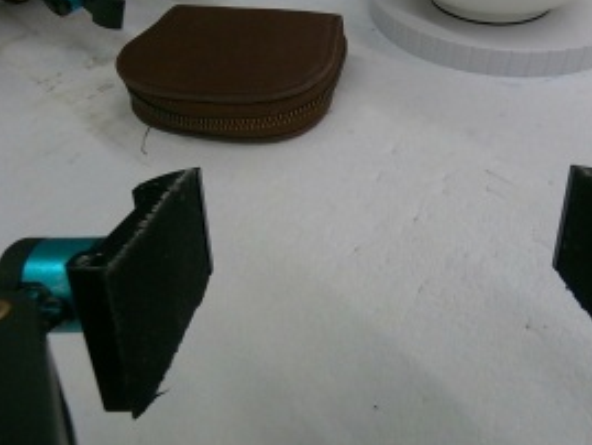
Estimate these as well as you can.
Q1. Could you estimate how far the spot at pixel x=73, y=300 is from the camera, in cm?
A1. 7.5 cm.

Q2. Is the spot at pixel x=500, y=128 less than 12 cm from the camera? True or false?
A2. False.

Q3. What's farther from the viewpoint: the spot at pixel x=571, y=368 or the spot at pixel x=260, y=29?
A3. The spot at pixel x=260, y=29.

Q4. I'd like to know the distance between the spot at pixel x=500, y=128 and the spot at pixel x=260, y=29. (in cm)
A4. 12.9 cm.

Q5. depth of the spot at pixel x=289, y=76
(in cm)
A5. 21.4 cm.

Q6. Quick check: how far is the spot at pixel x=20, y=406 from the spot at pixel x=73, y=300, in cm?
A6. 2.3 cm.

Q7. Is the spot at pixel x=20, y=406 farther from the camera than the spot at pixel x=210, y=424, or is it the other way around?
A7. The spot at pixel x=210, y=424.

Q8. What is the true 3D distance from the spot at pixel x=210, y=424 to the spot at pixel x=289, y=76, in cm?
A8. 14.5 cm.

